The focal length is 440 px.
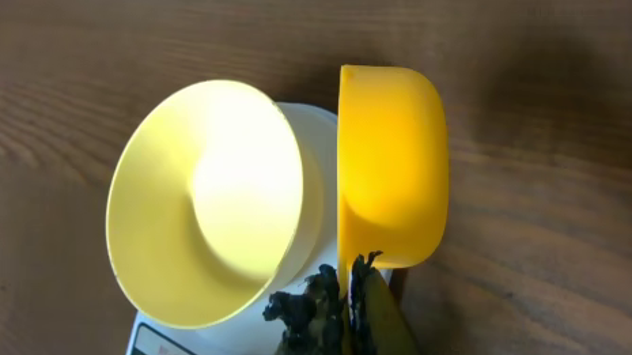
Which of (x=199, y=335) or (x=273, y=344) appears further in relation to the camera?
(x=199, y=335)

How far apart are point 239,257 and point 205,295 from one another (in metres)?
0.03

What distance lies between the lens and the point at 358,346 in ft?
0.24

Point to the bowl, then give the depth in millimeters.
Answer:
(204,219), 262 millimeters

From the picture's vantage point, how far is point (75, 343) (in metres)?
0.35

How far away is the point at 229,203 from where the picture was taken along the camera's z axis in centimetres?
25.5

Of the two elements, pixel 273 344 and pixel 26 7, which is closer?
pixel 273 344

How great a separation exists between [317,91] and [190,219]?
0.12 m

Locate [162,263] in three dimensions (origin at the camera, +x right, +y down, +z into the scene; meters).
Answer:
(-0.082, 0.046, 0.244)

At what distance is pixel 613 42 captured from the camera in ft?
0.71

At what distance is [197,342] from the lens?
0.27 meters

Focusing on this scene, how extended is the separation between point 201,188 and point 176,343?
9.8 cm

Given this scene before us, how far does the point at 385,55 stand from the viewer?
0.28 meters

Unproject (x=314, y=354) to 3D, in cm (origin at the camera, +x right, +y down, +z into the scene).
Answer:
(0.0, 2.7, 6.9)

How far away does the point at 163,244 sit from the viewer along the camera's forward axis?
9.89 inches

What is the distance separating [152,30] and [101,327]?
24.6cm

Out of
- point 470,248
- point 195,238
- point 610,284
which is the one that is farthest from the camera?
point 195,238

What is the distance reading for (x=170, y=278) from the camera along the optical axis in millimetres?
238

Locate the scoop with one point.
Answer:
(392, 163)
